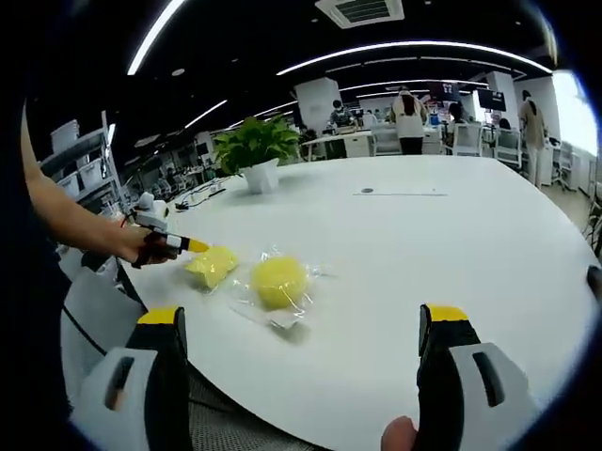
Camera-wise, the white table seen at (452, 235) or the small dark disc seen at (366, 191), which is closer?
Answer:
The white table, it seems.
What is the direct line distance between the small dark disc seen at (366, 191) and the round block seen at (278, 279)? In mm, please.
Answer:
My estimate is 436 millimetres.
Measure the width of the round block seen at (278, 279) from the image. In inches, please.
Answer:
The round block seen at (278, 279): about 3 inches.
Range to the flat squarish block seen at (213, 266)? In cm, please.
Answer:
Depth: 33 centimetres.
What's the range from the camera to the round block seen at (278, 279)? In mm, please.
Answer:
Looks like 263 millimetres.
